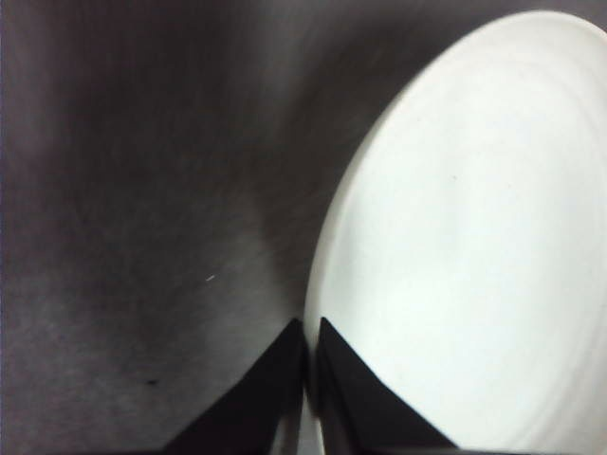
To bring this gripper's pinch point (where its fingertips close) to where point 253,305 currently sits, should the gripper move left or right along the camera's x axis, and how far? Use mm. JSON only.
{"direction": "left", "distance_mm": 26}

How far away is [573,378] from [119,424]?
207mm

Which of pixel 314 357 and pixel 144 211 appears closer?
pixel 314 357

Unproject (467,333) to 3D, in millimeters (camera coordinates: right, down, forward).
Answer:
(61, 41, 169)

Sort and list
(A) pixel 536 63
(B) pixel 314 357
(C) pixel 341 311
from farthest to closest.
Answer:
(A) pixel 536 63 > (C) pixel 341 311 > (B) pixel 314 357

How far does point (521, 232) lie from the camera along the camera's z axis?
17.9 centimetres

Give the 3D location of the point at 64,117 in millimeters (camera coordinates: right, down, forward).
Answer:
(-93, -42, 164)

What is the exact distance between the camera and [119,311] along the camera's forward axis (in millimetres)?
172

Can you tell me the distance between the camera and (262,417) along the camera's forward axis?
0.249 feet

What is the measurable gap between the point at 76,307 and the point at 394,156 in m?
0.133

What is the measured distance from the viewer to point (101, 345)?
0.171 metres

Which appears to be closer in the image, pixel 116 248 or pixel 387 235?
pixel 387 235

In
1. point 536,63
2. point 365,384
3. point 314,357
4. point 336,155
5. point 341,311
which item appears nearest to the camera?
point 365,384

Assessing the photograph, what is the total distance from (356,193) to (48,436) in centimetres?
15.2

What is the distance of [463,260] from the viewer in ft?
0.526

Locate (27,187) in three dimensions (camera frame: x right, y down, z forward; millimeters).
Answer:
(-106, -15, 162)

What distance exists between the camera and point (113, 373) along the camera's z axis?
0.173 metres

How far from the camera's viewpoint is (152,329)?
17.6cm

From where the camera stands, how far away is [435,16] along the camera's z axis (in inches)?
8.05

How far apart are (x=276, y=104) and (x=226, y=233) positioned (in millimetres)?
60

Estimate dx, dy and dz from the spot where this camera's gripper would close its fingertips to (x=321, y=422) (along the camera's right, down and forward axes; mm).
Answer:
(2, 19, -15)

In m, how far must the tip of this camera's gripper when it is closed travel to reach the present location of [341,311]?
0.012

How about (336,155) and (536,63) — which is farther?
(336,155)

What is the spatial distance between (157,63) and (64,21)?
36mm

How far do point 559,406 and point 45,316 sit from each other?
8.96 inches

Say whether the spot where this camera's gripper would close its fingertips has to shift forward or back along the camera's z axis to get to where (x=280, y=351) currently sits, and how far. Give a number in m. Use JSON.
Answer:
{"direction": "back", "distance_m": 0.021}

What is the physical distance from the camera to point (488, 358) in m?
0.180
